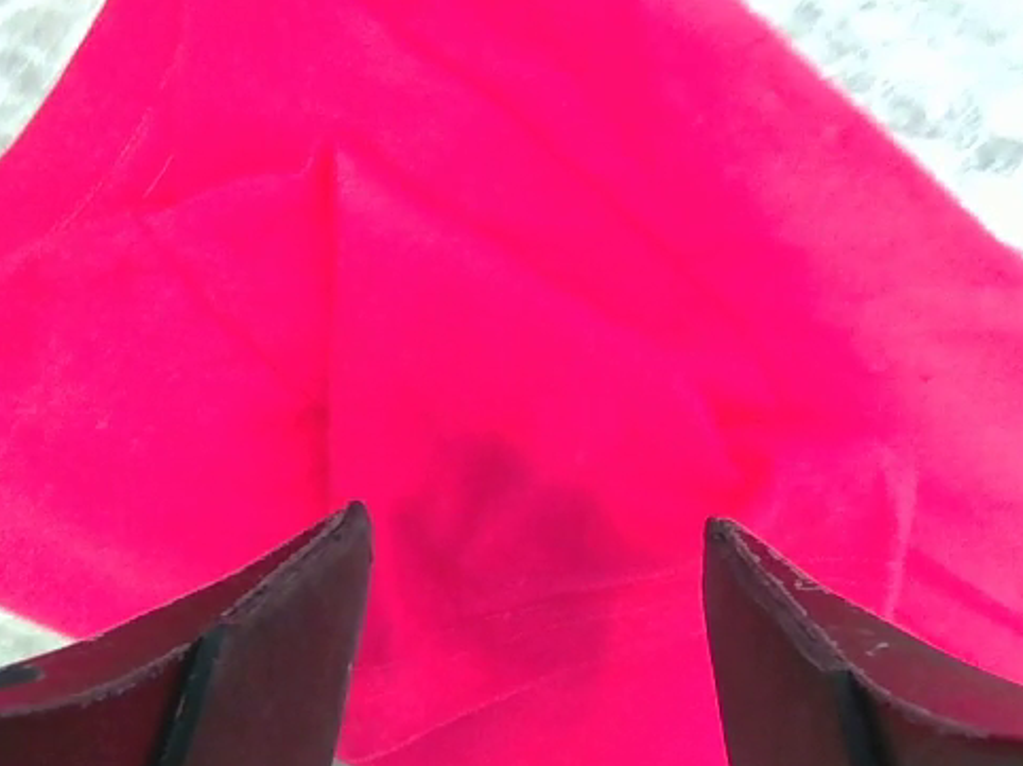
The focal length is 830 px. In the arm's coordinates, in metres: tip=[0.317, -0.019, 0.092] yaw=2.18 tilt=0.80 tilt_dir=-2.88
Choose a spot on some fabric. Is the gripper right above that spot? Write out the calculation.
Fabric: at (465, 228)
Spot straight below the gripper: (451, 461)
Offset right in the image ≈ 0.003 m
Offset up in the image ≈ 0.060 m
Image right, in the arm's axes = (cos(yaw), sin(yaw)) = (cos(2.18), sin(2.18)) = (-0.572, 0.820)
Image up, in the arm's axes = (-sin(yaw), cos(yaw)) = (-0.820, -0.572)
Move = offset right · image right + offset up · image up = 0.003 · (-0.572, 0.820) + 0.060 · (-0.820, -0.572) = (-0.051, -0.032) m
New position = tip + move = (0.317, -0.019) + (-0.051, -0.032) = (0.266, -0.051) m
Distance to move = √((-0.051)² + (-0.032)²) = 0.060 m
Lined up (within 0.02 m)? 0.060 ≥ 0.02, so no
